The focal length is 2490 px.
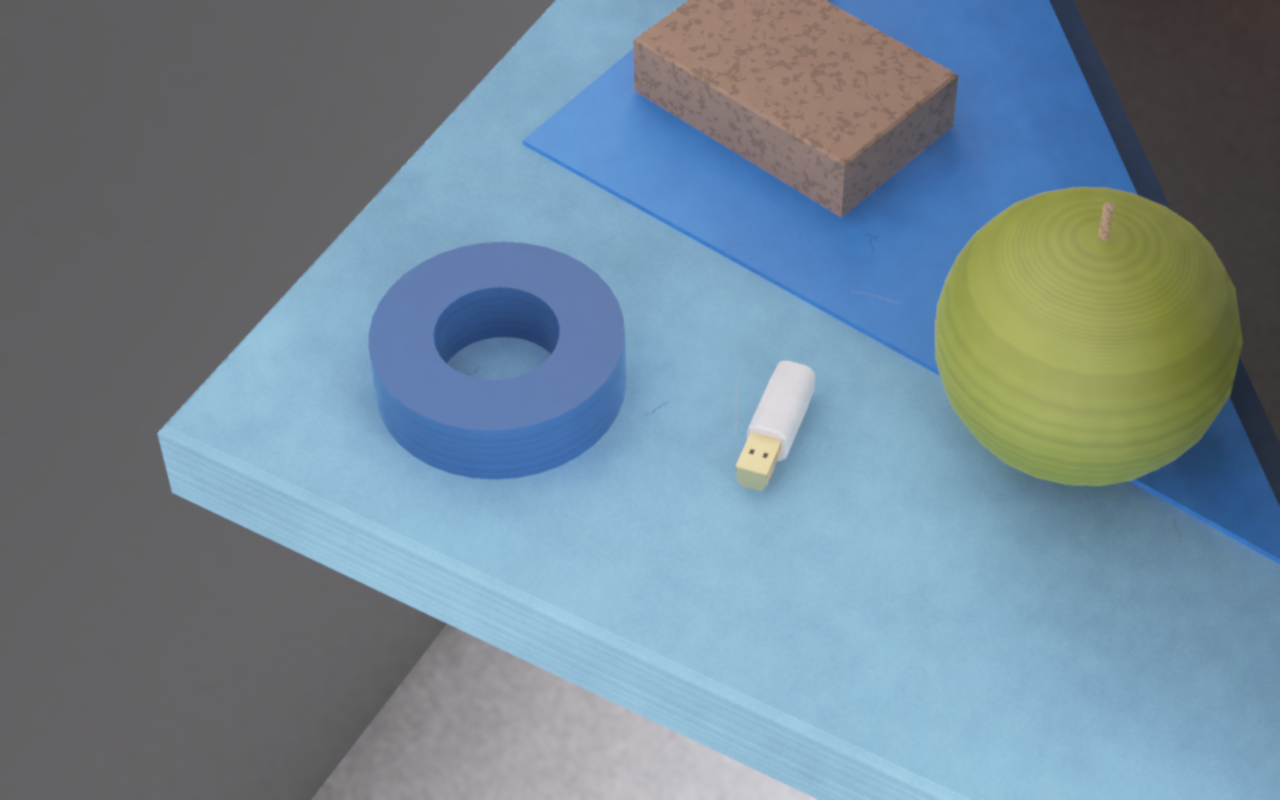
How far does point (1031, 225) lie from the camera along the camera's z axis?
58.6 centimetres

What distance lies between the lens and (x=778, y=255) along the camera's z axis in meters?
0.671

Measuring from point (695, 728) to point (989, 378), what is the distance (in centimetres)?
10.9

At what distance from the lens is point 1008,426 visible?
585 millimetres

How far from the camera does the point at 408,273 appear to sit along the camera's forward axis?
0.645m

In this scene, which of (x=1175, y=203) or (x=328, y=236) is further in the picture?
(x=328, y=236)

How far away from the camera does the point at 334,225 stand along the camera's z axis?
4.531ft

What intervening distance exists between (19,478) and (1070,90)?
0.656 metres

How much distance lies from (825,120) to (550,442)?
12.7cm

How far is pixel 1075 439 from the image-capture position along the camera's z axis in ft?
1.897

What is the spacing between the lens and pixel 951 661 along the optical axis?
58.5 cm

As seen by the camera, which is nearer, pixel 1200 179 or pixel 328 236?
pixel 1200 179

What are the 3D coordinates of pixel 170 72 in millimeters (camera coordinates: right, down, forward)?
(-223, -155, 1182)

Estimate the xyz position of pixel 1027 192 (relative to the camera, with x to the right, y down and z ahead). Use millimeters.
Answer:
(107, -57, 686)

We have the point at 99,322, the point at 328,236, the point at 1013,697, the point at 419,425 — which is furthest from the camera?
the point at 328,236

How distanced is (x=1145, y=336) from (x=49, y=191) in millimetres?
686

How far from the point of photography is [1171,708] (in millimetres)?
575

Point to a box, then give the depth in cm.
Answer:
(798, 91), 68.4 cm
